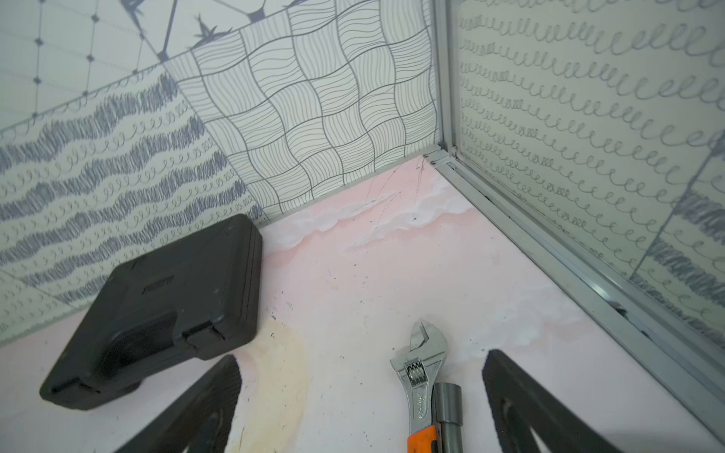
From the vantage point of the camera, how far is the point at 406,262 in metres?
0.336

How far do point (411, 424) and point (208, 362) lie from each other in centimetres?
25.2

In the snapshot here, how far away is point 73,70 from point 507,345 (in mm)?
586

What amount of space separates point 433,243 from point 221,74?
375mm

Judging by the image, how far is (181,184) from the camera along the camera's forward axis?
43.1 cm

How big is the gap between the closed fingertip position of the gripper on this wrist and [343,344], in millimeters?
204

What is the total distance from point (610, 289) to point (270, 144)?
1.601 feet

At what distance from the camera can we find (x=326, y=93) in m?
0.419

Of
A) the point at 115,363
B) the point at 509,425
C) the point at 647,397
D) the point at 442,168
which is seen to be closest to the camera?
the point at 509,425

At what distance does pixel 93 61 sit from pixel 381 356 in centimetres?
48.7

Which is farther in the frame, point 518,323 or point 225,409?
point 518,323

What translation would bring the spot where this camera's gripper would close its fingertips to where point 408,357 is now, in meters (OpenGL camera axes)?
(0.047, -0.071, -0.150)

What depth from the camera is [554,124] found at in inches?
11.93

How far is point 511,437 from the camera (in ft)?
0.264

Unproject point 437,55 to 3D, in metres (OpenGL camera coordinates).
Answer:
(0.133, 0.261, -0.427)

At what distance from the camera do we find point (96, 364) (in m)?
0.284

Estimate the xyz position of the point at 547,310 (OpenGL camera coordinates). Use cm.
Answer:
(18.5, -8.2, -24.9)

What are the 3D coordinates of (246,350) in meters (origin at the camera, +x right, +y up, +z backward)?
(-0.139, -0.148, -0.312)

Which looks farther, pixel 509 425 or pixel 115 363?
pixel 115 363

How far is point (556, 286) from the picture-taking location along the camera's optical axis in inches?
10.34

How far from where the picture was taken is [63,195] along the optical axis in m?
0.392

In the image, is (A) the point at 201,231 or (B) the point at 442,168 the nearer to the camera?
(A) the point at 201,231

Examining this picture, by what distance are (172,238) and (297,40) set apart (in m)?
0.397

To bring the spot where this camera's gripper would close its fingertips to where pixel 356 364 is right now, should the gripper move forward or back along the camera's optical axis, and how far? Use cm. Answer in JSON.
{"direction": "forward", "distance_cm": 17.1}

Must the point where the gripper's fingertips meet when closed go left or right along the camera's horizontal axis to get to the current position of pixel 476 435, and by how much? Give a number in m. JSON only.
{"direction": "right", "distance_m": 0.092}

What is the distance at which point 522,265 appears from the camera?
0.287 m

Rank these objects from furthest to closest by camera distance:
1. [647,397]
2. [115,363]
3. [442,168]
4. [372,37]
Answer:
1. [442,168]
2. [372,37]
3. [115,363]
4. [647,397]
